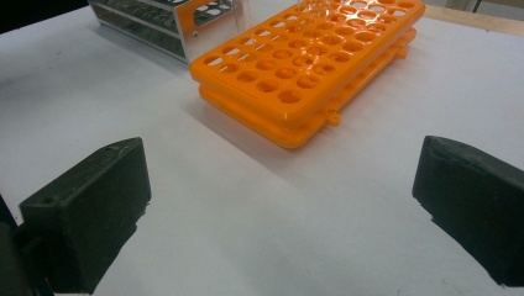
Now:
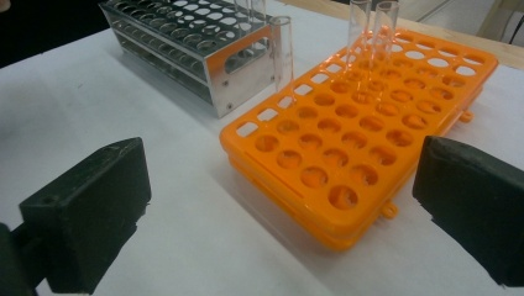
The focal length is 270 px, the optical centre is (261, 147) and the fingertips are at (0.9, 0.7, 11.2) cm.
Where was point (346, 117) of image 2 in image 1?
[298, 50]
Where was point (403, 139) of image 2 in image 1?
[342, 58]
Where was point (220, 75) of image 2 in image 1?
[190, 27]
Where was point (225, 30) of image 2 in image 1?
out of view
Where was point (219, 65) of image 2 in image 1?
[188, 17]
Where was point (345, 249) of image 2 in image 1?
[297, 149]
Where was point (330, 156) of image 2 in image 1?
[282, 73]
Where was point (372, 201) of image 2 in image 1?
[314, 97]
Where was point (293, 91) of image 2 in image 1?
[253, 33]
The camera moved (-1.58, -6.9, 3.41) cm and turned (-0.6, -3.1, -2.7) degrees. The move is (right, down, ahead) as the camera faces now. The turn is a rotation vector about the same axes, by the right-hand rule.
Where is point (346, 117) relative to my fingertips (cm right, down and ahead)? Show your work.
Match in image 1: (298, 50)
Lens distortion: small
Corrected for the turn = (298, 50) rotated by (0.6, 3.1, 2.7) degrees = (318, 48)
Parallax in y = 48 - 117 = -69 px
Pixels from centre = 48 - 147 = -99 px
Depth = (focal length * move down - pixels from centre * move ahead) / parallax = (270 * (-6.9) - (-99) * 3.41) / (-69) = (-1863 - (-337.59)) / (-69) = -1525.41 / (-69) = 22.1 cm
Right of the camera = (x - centre x) * depth / focal length = (346 - 261) * 22.1 / 270 = 7.0 cm
Down from the camera = (y - centre y) * depth / focal length = (117 - 147) * 22.1 / 270 = -2.5 cm
Offset = (right, down, depth) - fingertips = (7.0, -2.5, 22.1) - (0.9, 0.7, 11.2) = (6.1, -3.2, 10.9) cm
Between the fingers? no
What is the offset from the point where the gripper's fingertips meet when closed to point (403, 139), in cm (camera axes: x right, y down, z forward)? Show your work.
Match in image 1: (342, 58)
Lens distortion: small
Corrected for the turn = (342, 58) rotated by (0.6, 3.1, 2.7) degrees = (363, 58)
Parallax in y = 58 - 139 = -81 px
Pixels from centre = 58 - 147 = -89 px
Depth = (focal length * move down - pixels from centre * move ahead) / parallax = (270 * (-6.9) - (-89) * 3.41) / (-81) = (-1863 - (-303.49)) / (-81) = -1559.51 / (-81) = 19.3 cm
Right of the camera = (x - centre x) * depth / focal length = (403 - 261) * 19.3 / 270 = 10.2 cm
Down from the camera = (y - centre y) * depth / focal length = (139 - 147) * 19.3 / 270 = -0.6 cm
Offset = (right, down, depth) - fingertips = (10.2, -0.6, 19.3) - (0.9, 0.7, 11.2) = (9.3, -1.3, 8.1) cm
Between the fingers? no
